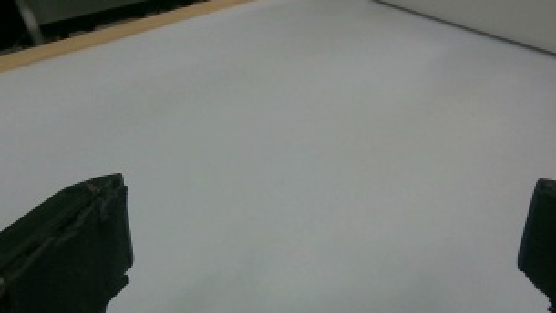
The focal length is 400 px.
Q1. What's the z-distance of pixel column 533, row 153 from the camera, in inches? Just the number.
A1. 10.1

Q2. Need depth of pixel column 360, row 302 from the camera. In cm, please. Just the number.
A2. 17.6

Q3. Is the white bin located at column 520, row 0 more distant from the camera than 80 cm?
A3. no

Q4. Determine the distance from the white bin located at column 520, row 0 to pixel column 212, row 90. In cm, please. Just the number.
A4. 29.5

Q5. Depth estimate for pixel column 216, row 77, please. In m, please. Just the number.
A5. 0.352

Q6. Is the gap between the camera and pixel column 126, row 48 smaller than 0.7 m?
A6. yes

